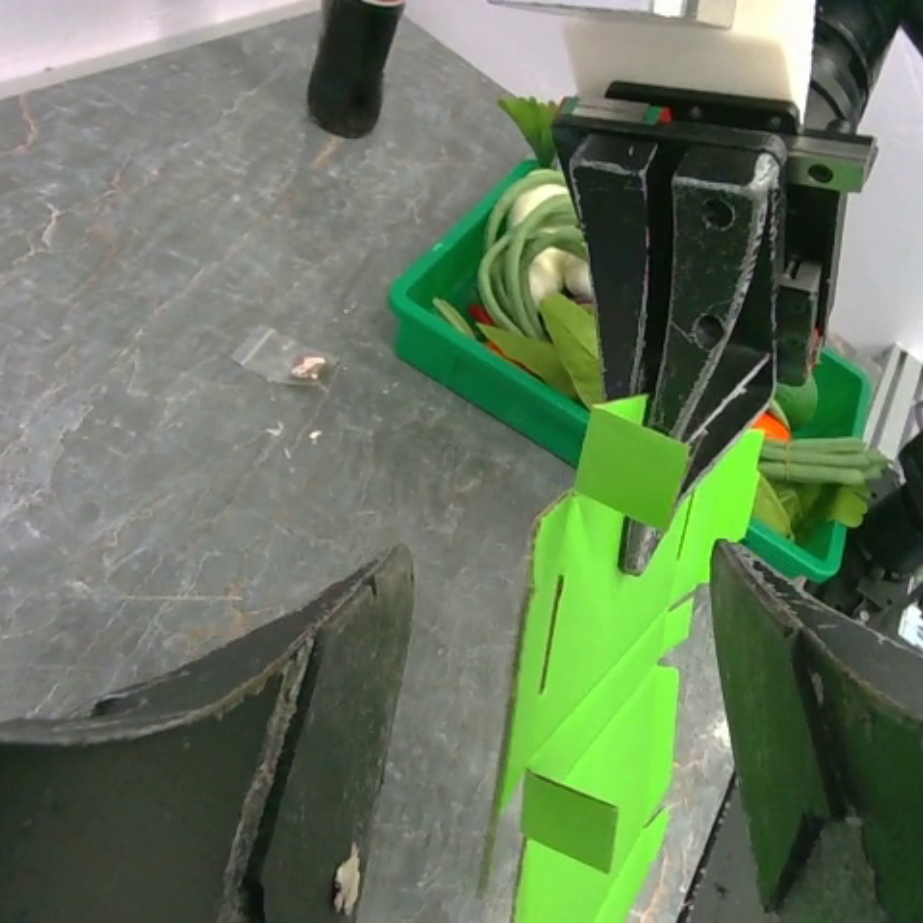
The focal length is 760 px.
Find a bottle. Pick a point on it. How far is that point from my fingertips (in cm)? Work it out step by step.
Where the fingertips would meet: pixel (557, 562), depth ≈ 14.9 cm
Bottle: pixel (329, 97), depth ≈ 64.7 cm
Forward = object depth - fingertip depth = 64.7 - 14.9 = 49.8 cm
Right of the fingertips ≈ -20.5 cm
Down from the fingertips ≈ -33.6 cm
Distance = √(forward² + right² + down²) = √(49.8² + (-20.5)² + (-33.6)²) = 63.5 cm
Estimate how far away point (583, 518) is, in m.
0.194
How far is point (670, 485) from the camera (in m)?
0.182
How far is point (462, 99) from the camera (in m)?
0.785
